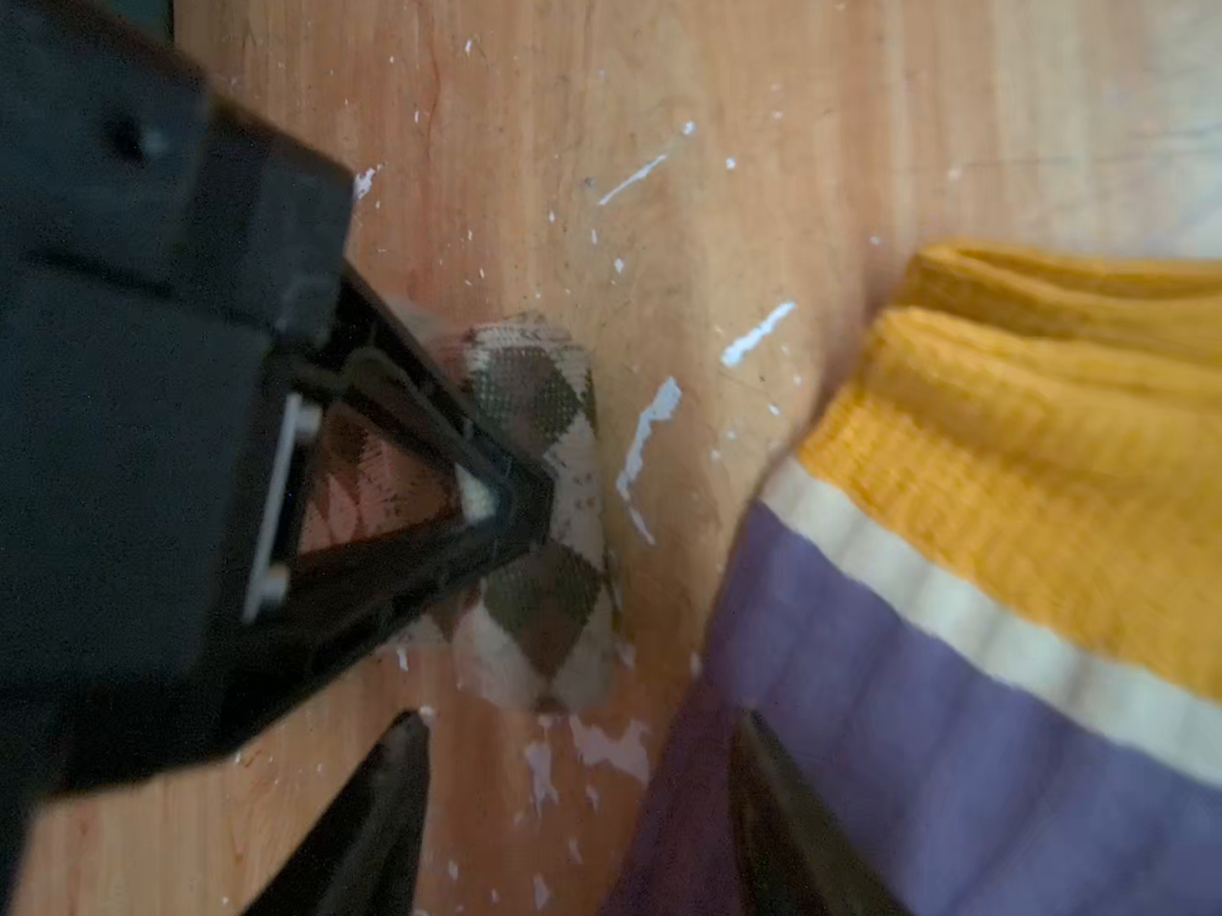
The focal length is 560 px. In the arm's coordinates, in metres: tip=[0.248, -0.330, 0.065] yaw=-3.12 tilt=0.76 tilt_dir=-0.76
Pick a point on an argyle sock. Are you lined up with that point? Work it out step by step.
Argyle sock: pixel (547, 596)
Going straight down, the gripper lands at: (684, 648)
Offset right in the picture ≈ -0.024 m
Offset up in the picture ≈ 0.014 m
Picture right, in the arm's axes = (cos(yaw), sin(yaw)) = (cos(-3.12), sin(-3.12)) = (-1.000, -0.022)
Picture up, in the arm's axes = (-sin(yaw), cos(yaw)) = (0.022, -1.000)
Move = offset right × picture right + offset up × picture up = -0.024 × (-1.000, -0.022) + 0.014 × (0.022, -1.000) = (0.024, -0.013) m
Goal = tip + move = (0.248, -0.330) + (0.024, -0.013) = (0.272, -0.343) m
Distance to move = √(0.024² + (-0.013)²) = 0.027 m
Lined up (within 0.02 m)? 0.027 ≥ 0.02, so no
